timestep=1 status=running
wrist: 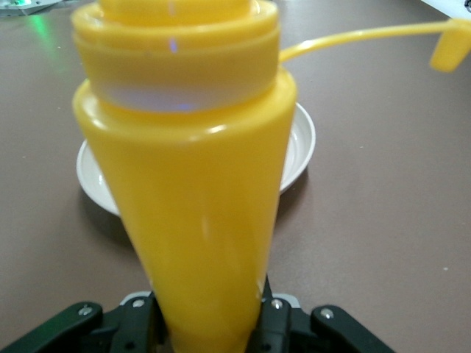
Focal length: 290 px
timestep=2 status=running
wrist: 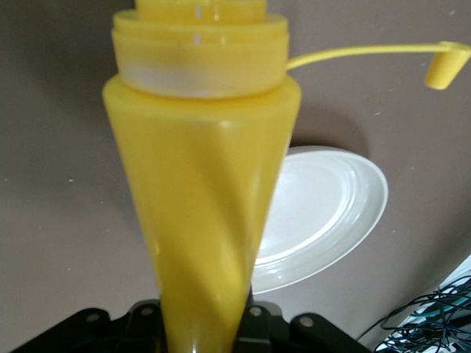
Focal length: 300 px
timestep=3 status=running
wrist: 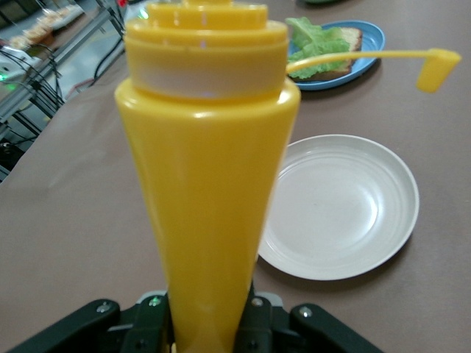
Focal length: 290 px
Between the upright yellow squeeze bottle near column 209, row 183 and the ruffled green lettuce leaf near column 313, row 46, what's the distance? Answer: Around 509 mm, point to point.
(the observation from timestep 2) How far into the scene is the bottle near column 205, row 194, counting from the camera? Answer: I'd estimate 105 mm.
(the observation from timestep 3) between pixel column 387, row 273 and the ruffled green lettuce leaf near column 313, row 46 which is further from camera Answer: Looks like the ruffled green lettuce leaf near column 313, row 46.
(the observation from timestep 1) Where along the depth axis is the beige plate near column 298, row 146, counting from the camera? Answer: I'd estimate 241 mm.
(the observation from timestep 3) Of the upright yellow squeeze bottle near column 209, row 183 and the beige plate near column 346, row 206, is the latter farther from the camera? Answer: Yes.
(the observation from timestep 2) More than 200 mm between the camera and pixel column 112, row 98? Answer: No.
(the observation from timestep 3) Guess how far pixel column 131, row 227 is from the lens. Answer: The camera is 457 mm from pixel column 131, row 227.
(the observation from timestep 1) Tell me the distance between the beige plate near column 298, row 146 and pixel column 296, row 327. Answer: My estimate is 160 mm.
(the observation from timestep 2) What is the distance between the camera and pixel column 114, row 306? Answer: 319 mm.
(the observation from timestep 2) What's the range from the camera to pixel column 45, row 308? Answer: The camera is 286 mm from pixel column 45, row 308.
